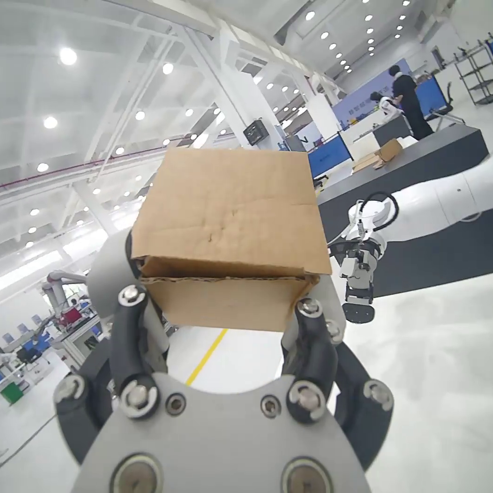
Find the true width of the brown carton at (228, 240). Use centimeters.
Looks like 7.8 centimeters.
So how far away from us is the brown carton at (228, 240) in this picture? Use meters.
Approximately 0.087 meters.
